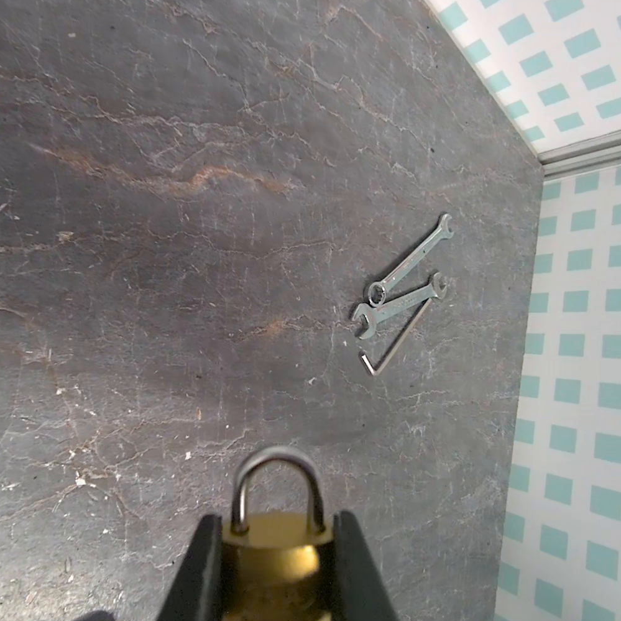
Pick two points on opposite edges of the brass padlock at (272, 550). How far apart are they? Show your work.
Actual size ≈ 2.1 cm
Edges: (222, 550), (331, 550)
Size in the image = 331 − 222 = 109 px
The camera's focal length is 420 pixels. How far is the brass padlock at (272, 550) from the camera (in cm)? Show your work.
Distance from the camera = focal length × actual size / size in the image = 420 × 2.1 / 109 = 8.1 cm
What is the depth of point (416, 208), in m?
0.430
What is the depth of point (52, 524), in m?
0.221
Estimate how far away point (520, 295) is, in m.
0.574
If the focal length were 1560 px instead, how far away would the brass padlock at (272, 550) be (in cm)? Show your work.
Distance from the camera = focal length × actual size / size in the image = 1560 × 2.1 / 109 = 30.1 cm
